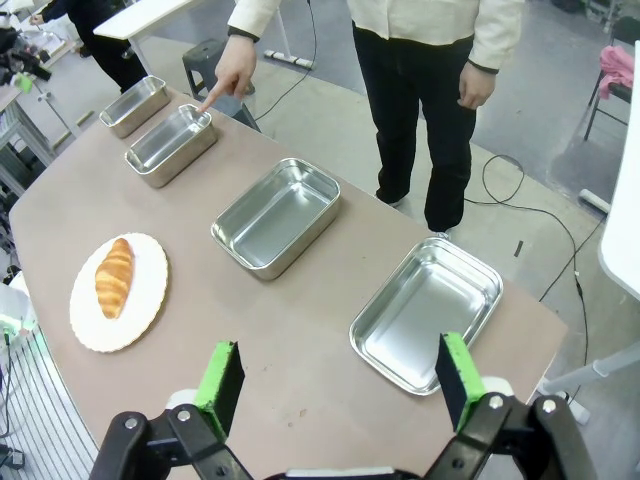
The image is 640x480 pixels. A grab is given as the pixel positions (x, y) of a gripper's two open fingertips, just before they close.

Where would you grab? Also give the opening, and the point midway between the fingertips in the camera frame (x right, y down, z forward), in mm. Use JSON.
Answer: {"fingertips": [[242, 282], [256, 258]], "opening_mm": 43, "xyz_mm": [-104, 34, 521]}

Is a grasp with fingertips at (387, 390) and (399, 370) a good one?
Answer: Yes

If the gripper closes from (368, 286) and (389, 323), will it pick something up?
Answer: No

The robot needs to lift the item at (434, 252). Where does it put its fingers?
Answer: [[407, 241], [423, 280]]

